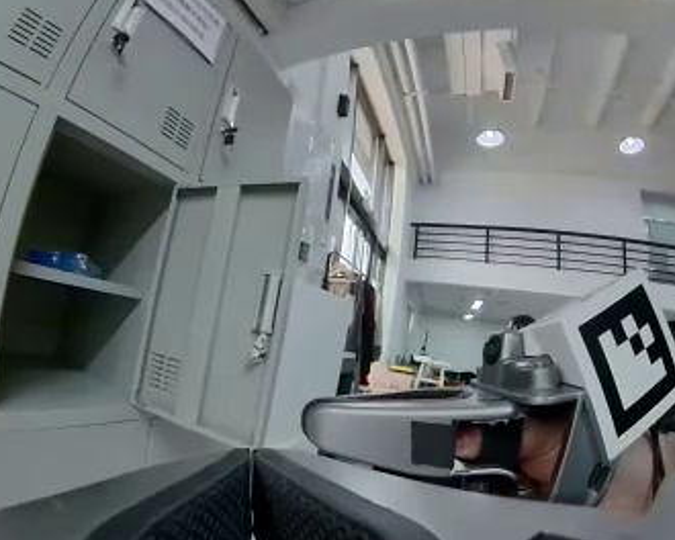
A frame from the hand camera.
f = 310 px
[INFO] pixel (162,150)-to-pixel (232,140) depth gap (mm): 130
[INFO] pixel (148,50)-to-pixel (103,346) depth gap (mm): 89
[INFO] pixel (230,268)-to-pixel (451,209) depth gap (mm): 6121
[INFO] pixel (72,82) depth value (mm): 302
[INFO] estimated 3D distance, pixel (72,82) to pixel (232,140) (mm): 334
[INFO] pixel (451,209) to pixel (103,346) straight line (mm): 6855
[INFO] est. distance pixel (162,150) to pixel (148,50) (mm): 190
